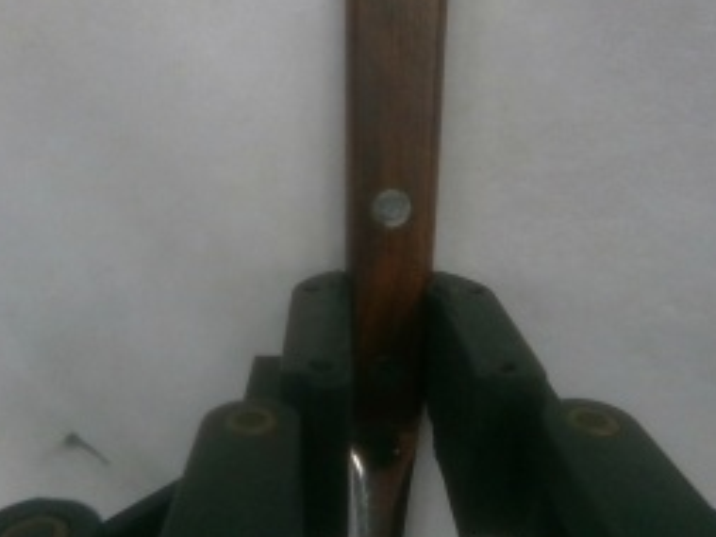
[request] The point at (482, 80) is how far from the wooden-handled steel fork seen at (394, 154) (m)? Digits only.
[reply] 0.033
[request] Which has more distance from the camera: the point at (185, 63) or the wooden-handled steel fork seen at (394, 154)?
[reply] point at (185, 63)
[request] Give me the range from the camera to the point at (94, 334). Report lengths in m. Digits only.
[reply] 0.111
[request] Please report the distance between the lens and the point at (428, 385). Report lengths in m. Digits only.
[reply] 0.087
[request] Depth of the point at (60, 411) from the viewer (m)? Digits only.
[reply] 0.113
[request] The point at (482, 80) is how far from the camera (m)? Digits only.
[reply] 0.103
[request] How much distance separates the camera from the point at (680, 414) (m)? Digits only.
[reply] 0.113
